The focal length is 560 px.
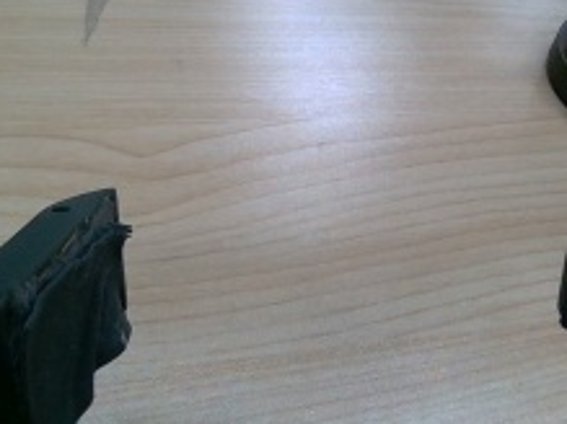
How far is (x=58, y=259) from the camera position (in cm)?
7.4

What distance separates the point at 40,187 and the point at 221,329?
0.070 metres

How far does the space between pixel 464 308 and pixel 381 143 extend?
6.6 cm

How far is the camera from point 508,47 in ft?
0.786

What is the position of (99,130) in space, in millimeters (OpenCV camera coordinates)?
(-59, -26, 180)

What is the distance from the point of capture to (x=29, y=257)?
72 millimetres

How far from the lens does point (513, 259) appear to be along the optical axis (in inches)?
6.17

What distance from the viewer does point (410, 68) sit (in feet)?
0.728

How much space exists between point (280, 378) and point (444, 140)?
10.5cm

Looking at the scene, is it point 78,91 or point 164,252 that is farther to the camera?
point 78,91

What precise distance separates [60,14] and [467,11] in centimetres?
18.0

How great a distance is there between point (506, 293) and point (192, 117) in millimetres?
112

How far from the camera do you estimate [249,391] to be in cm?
12.4

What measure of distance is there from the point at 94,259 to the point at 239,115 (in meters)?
0.117

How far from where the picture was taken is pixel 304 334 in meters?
0.135

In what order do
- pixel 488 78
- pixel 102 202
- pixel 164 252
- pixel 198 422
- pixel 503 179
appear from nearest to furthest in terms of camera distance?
pixel 102 202 → pixel 198 422 → pixel 164 252 → pixel 503 179 → pixel 488 78

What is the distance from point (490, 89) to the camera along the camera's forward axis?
0.216 metres

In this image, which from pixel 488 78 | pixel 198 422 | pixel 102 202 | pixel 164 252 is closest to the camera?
pixel 102 202

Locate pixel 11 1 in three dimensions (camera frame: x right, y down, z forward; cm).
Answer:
(-11.3, -8.7, 23.2)

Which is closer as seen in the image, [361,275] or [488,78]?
[361,275]

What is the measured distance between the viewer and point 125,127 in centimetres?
18.2

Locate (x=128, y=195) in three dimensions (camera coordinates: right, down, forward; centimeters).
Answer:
(-4.5, -0.5, 16.1)

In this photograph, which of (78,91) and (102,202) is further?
(78,91)
